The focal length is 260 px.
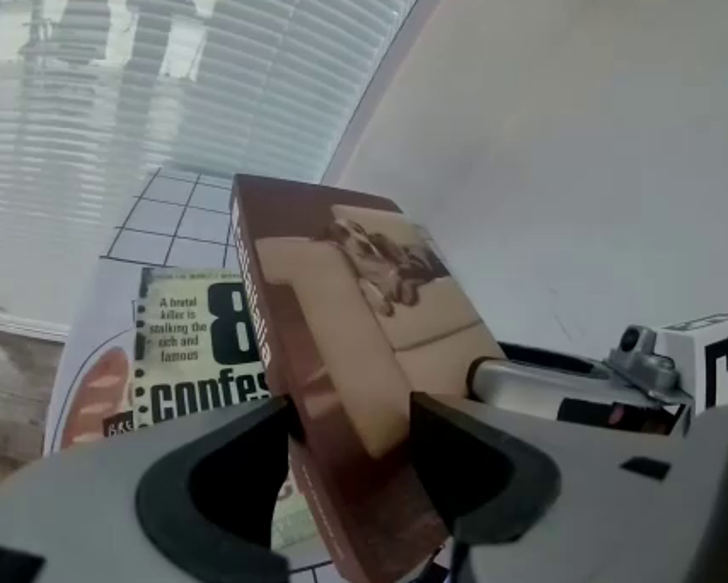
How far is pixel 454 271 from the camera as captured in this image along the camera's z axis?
55.5 cm

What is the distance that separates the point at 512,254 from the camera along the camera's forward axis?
44.5cm

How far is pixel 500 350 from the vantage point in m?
0.15

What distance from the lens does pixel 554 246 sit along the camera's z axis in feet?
1.25

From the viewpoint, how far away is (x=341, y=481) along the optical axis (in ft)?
0.27

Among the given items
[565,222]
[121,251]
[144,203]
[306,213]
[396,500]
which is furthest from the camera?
[565,222]

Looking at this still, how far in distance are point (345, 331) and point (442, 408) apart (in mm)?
51

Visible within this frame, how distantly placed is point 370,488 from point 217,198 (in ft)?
1.32

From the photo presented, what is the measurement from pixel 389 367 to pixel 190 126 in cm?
44.8

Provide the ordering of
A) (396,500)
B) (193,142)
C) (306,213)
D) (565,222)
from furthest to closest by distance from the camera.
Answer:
(565,222) → (193,142) → (306,213) → (396,500)

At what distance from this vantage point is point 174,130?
298mm

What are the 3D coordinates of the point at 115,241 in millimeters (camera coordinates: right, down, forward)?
(-286, -55, 217)

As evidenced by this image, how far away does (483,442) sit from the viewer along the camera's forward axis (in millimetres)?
60

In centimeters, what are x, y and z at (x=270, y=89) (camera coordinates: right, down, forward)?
(-13.8, -30.5, 30.7)

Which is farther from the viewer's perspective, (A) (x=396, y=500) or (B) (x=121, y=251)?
(B) (x=121, y=251)

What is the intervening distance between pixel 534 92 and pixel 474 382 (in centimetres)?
58.3

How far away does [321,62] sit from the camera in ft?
0.97

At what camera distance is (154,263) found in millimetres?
233

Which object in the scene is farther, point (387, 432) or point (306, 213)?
point (306, 213)

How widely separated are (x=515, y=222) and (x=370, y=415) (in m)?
0.48

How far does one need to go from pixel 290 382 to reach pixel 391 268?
0.263 feet

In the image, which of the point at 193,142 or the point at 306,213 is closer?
the point at 306,213

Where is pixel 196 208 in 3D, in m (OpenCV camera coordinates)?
(-0.235, -0.116, 0.308)
